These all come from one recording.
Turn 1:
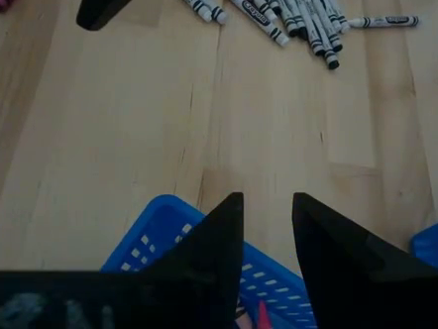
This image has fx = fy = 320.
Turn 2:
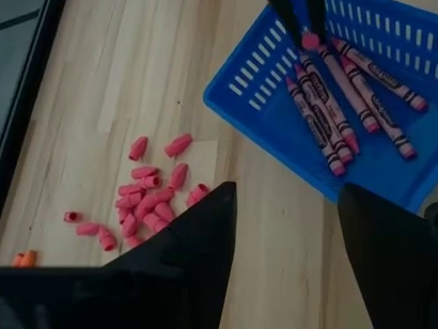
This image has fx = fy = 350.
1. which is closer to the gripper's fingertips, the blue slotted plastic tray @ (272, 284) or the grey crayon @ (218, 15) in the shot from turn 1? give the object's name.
blue slotted plastic tray
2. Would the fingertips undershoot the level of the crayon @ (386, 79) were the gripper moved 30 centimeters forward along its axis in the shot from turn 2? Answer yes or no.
no
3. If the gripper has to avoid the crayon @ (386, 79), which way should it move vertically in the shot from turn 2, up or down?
down
